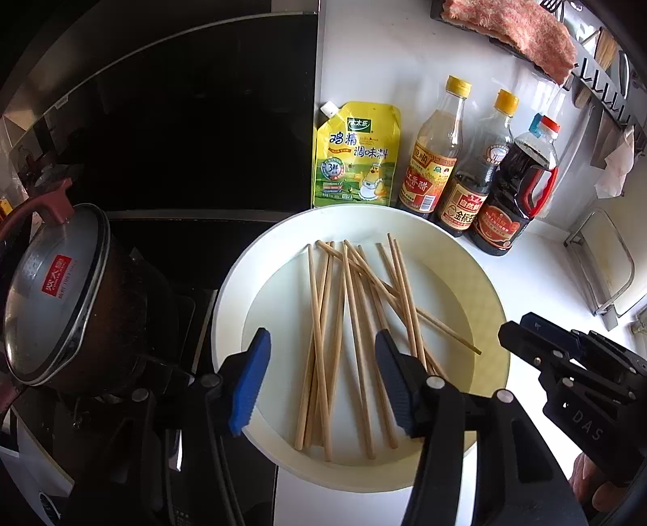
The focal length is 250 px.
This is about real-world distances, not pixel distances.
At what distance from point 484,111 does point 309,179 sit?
0.30 m

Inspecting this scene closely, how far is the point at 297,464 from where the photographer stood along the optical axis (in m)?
0.14

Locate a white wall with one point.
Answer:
(364, 49)

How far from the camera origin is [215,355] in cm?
17.4

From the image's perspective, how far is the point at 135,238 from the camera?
0.34 metres

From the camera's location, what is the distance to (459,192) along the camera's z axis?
0.32 meters

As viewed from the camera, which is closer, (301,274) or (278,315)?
(278,315)

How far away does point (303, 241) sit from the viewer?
29.5 cm

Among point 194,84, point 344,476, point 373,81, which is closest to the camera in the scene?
point 344,476

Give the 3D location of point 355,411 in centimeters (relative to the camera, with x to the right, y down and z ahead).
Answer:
(3.1, 13.2, 20.6)

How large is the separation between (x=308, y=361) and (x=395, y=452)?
0.13 meters

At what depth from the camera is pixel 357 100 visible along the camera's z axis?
29.2 centimetres

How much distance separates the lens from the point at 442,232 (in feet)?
0.89

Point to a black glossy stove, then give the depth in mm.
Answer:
(194, 243), 340 mm

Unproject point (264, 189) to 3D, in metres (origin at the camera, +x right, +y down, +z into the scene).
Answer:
(-0.083, -0.117, 0.336)

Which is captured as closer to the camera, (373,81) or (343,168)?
(373,81)

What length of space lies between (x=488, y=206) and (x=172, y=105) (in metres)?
0.48

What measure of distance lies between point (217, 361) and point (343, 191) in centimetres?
30.3

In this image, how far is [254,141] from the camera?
27.4 cm
